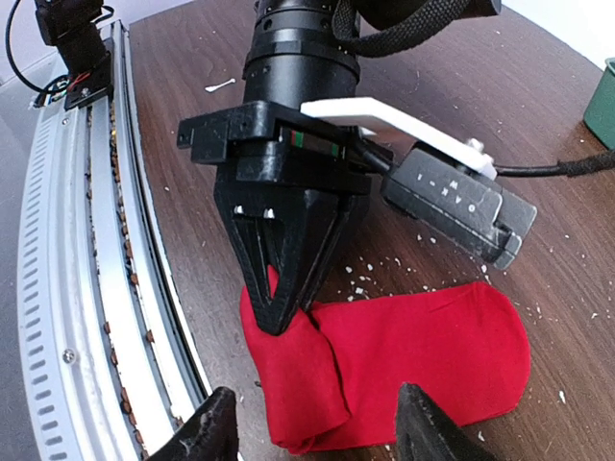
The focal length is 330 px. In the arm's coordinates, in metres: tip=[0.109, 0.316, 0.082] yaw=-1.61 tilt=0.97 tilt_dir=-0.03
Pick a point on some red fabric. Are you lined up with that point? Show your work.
Red fabric: pixel (333, 374)
Spot straight below the gripper: (319, 406)
Error right in the picture ≈ 0.007 m
Error up in the picture ≈ 0.016 m
Picture right, in the arm's axes = (cos(yaw), sin(yaw)) = (cos(-1.61), sin(-1.61)) = (-0.039, -0.999)
Picture up, in the arm's axes = (-sin(yaw), cos(yaw)) = (0.999, -0.039)
Move = error right * picture right + error up * picture up = 0.007 * (-0.039, -0.999) + 0.016 * (0.999, -0.039) = (0.016, -0.008) m
Goal = tip + move = (0.109, 0.316) + (0.016, -0.008) = (0.125, 0.308) m
Distance to move = sqrt(0.016^2 + (-0.008)^2) = 0.018 m
Lined up (within 0.02 m)? 0.018 < 0.02, so yes
